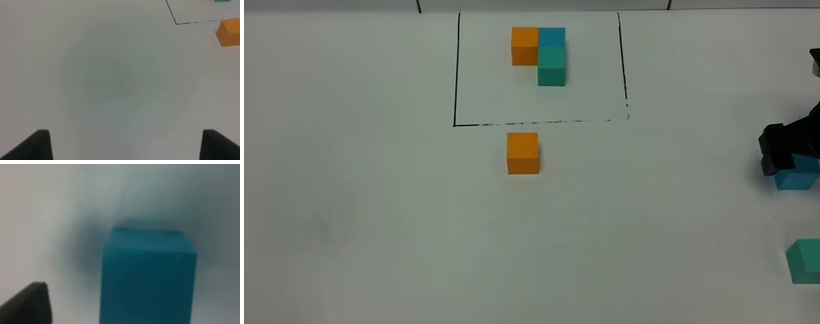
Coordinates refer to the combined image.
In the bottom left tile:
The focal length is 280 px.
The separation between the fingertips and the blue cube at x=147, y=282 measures 0.007 m.
